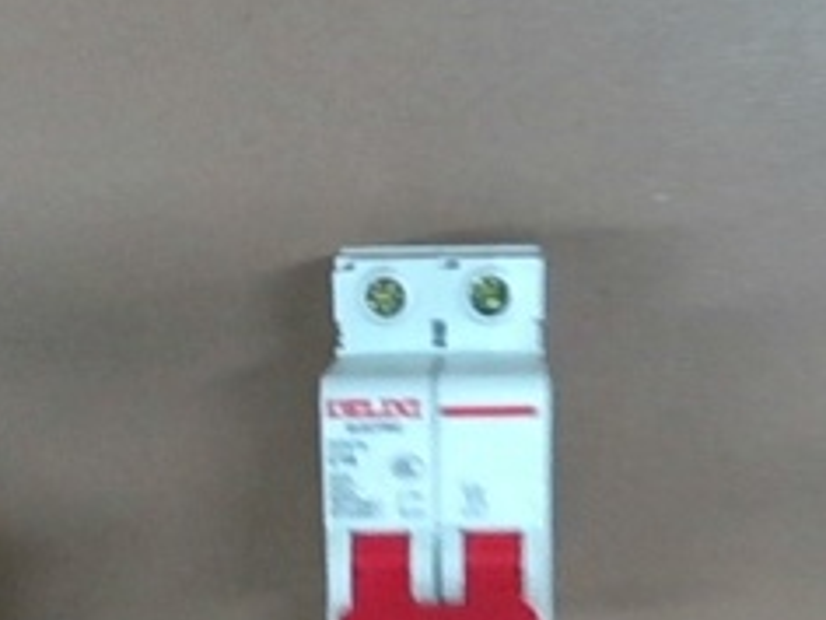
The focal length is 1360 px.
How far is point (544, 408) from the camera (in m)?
0.211
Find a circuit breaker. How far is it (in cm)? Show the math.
Location: (446, 467)
Endpoints: (324, 471), (551, 467)
Size in the image = √((551 - 324)² + (471 - 467)²) = 227 px
Actual size ≈ 3.6 cm
Depth = focal length · actual size / size in the image = 1360 · 3.6 / 227 = 21.6 cm
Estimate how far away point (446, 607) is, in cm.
21.3
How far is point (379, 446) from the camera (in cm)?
21.3
